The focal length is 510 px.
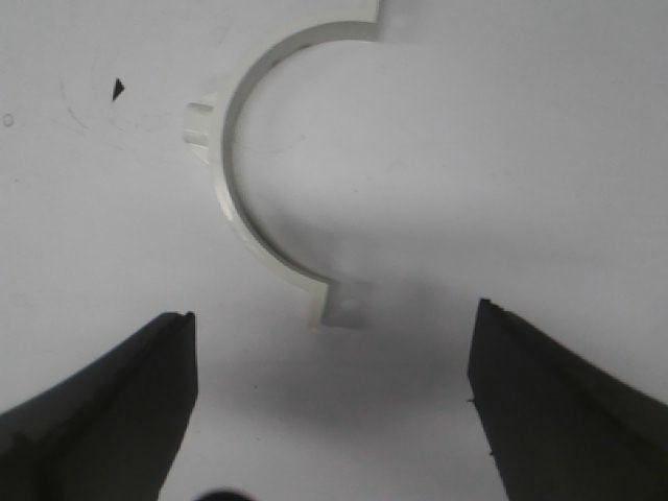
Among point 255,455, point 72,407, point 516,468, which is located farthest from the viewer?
point 255,455

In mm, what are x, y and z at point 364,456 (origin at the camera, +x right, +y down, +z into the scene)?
(13, 103, 231)

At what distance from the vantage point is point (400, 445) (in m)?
0.231

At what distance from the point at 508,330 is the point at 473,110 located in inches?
6.07

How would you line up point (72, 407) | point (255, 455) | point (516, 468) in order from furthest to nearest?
point (255, 455), point (516, 468), point (72, 407)

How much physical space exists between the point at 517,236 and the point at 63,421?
20.6 cm

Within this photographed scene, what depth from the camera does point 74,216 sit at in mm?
232

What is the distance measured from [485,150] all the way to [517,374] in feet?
0.507

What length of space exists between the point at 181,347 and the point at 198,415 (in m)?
0.139

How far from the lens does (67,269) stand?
232 mm

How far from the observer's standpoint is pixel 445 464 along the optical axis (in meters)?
0.231

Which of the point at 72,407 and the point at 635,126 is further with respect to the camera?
the point at 635,126

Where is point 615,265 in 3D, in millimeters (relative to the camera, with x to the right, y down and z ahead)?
(128, 17, 236)

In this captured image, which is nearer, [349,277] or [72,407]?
[72,407]

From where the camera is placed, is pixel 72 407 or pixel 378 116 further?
pixel 378 116

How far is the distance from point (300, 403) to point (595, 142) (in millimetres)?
180

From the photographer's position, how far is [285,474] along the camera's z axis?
0.755 feet

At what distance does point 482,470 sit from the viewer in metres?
0.231

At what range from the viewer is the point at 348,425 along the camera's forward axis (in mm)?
231

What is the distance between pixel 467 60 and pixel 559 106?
0.157 ft

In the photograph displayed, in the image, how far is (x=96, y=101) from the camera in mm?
234

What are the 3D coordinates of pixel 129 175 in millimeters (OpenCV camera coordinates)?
(-93, -23, 233)

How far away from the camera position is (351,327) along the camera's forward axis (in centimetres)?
23.3
